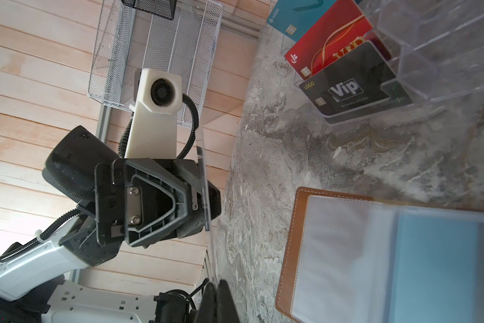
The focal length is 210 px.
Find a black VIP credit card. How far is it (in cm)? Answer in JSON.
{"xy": [345, 87], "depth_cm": 17.9}
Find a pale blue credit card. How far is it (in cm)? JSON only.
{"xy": [300, 8], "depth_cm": 18.5}
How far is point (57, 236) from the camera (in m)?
0.278
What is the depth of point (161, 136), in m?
0.192
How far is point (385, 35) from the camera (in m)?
0.139
